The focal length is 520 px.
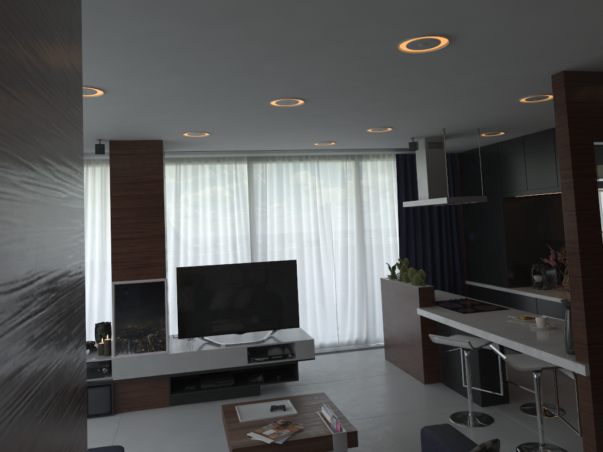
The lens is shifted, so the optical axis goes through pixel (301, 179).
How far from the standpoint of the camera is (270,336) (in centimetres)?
542

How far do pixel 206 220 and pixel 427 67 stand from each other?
14.0ft

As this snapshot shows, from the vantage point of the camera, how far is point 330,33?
241 centimetres

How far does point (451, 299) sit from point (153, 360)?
311 cm

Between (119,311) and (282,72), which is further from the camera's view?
(119,311)

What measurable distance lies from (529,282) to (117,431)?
4.86 metres

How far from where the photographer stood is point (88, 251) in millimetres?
6312

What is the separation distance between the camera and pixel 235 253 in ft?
21.7

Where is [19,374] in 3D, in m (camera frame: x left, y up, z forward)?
(0.30, -0.21, 0.55)

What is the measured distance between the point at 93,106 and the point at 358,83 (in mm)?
1837

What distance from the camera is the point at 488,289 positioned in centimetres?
673

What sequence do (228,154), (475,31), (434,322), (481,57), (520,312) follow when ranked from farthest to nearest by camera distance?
(228,154) > (434,322) > (520,312) > (481,57) > (475,31)

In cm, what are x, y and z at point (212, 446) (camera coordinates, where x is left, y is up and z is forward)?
(68, -205, 398)

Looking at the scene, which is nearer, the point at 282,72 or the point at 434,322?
the point at 282,72

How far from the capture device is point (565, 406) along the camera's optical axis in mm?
4472

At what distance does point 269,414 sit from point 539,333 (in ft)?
6.86

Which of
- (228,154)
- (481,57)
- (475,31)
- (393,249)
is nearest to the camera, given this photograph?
(475,31)

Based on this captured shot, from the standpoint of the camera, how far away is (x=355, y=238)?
7072 millimetres

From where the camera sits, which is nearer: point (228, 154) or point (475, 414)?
point (475, 414)

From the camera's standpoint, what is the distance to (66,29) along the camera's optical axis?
84 cm

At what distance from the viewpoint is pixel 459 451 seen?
2.61 meters

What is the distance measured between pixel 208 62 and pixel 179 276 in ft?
9.83

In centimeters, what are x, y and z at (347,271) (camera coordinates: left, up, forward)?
(-61, -122, 691)
